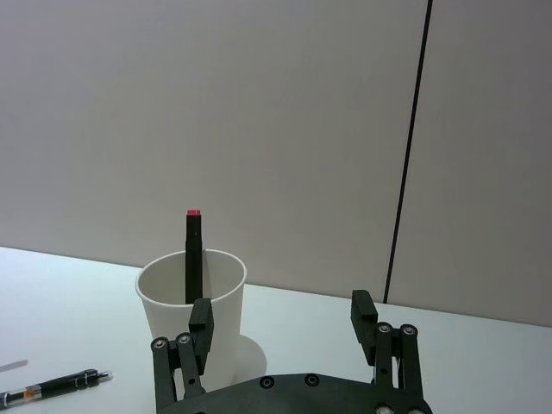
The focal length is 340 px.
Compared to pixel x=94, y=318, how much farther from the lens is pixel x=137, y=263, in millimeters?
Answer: 105
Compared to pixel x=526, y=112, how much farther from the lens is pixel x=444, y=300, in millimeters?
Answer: 82
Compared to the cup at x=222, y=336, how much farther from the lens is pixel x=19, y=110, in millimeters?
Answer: 197
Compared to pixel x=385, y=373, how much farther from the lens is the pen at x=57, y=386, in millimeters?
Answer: 170
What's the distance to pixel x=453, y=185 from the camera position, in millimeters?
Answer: 364
